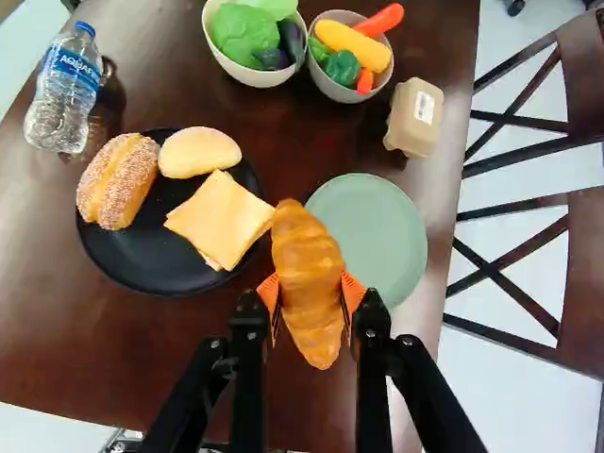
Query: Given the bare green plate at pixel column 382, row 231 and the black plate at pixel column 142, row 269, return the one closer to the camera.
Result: The black plate.
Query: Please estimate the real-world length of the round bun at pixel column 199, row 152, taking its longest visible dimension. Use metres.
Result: 0.105 metres.
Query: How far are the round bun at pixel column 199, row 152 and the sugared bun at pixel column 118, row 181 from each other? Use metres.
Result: 0.105 metres.
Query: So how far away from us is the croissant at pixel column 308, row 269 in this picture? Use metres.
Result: 0.163 metres.
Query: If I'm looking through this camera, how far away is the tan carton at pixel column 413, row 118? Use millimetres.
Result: 405 millimetres.
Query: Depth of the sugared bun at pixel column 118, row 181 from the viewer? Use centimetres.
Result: 27.9 centimetres.
